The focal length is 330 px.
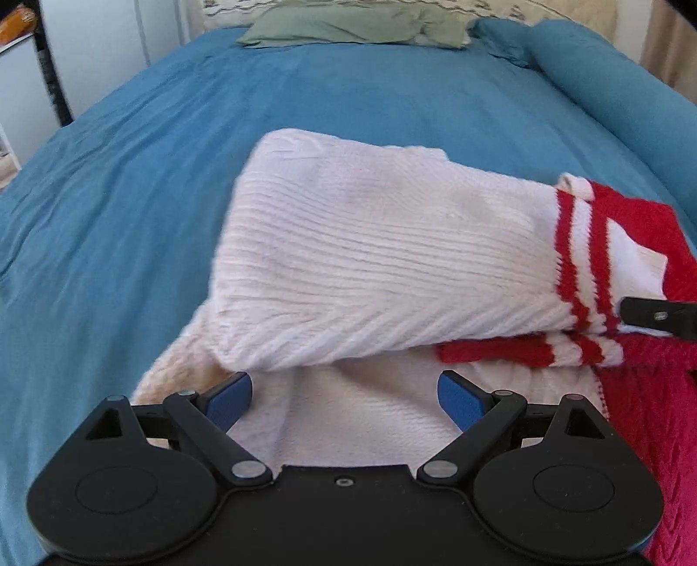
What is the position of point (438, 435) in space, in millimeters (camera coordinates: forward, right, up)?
(145, 45, -64)

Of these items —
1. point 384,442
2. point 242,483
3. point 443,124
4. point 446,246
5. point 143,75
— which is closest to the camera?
point 242,483

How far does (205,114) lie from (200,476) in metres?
0.473

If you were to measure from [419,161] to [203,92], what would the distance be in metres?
0.429

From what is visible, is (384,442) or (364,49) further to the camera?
(364,49)

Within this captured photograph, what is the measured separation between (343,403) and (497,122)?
1.448 ft

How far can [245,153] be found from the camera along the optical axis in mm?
305

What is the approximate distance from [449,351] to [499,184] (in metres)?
0.156

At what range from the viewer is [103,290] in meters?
0.202

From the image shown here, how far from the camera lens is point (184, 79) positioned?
49.1cm

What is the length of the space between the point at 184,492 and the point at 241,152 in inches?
13.23

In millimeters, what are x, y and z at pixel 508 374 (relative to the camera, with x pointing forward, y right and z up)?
(159, 88, -39)

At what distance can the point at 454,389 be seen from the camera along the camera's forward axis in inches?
4.84

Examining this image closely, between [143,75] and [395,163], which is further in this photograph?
[143,75]

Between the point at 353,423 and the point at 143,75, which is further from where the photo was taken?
the point at 143,75

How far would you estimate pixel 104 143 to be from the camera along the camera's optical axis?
1.132ft

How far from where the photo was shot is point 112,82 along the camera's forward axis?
0.670 meters

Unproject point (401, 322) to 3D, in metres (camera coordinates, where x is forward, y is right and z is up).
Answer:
(0.156, 0.027, -0.009)

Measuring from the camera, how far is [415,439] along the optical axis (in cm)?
14.5

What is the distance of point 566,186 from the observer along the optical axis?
0.270m

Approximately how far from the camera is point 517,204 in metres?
0.209

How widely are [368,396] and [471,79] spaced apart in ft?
2.132

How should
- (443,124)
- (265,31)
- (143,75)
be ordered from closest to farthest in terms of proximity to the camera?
(443,124), (143,75), (265,31)
